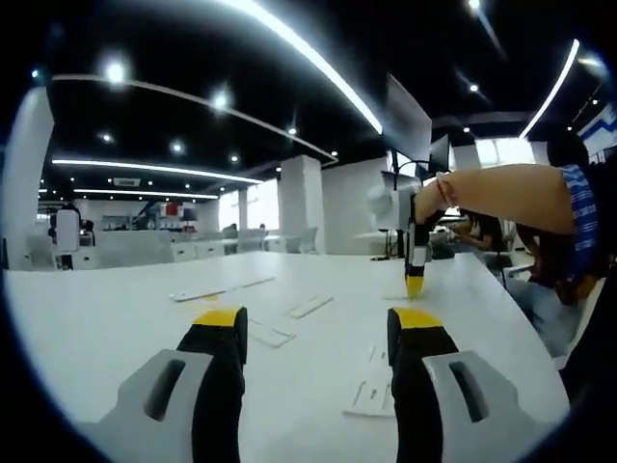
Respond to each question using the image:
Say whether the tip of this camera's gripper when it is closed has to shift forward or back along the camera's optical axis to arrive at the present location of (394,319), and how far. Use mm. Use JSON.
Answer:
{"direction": "back", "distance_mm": 29}

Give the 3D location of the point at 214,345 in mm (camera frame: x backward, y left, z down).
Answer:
(-69, 43, 50)

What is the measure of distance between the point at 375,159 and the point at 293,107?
267.3 centimetres

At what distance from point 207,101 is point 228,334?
2.95 meters

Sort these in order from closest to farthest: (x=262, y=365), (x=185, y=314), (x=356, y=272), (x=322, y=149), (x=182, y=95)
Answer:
1. (x=262, y=365)
2. (x=185, y=314)
3. (x=356, y=272)
4. (x=182, y=95)
5. (x=322, y=149)

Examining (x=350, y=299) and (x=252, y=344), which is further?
(x=350, y=299)

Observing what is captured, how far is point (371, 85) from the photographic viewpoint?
2288 millimetres

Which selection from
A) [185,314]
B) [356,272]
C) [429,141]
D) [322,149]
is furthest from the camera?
[322,149]

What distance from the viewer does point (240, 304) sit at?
1.190ft

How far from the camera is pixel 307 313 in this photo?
0.32 metres

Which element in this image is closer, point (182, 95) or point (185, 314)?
point (185, 314)

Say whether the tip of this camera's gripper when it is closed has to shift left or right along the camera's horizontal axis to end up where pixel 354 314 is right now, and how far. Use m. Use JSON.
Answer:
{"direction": "right", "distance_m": 0.065}

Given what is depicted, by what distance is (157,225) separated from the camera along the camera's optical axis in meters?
4.79

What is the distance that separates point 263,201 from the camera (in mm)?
6024

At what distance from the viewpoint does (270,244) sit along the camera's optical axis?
10.755 feet

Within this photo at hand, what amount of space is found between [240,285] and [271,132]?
3.79 metres

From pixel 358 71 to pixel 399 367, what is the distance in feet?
9.51

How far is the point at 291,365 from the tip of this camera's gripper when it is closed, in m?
0.11

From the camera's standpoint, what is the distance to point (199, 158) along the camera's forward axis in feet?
13.26

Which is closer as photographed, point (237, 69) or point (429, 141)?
point (429, 141)

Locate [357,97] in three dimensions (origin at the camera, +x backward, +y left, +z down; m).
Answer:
(-2.315, -0.562, -1.753)

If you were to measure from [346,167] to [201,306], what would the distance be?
5.28 metres

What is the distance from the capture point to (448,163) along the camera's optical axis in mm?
1416

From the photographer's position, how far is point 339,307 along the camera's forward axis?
1.120ft

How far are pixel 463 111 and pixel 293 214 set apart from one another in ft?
13.82

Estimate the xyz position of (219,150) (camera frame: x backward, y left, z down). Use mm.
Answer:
(-3939, 2123, -1705)

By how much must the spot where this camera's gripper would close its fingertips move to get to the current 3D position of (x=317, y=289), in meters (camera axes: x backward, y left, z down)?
(-0.323, -0.008, 0.088)
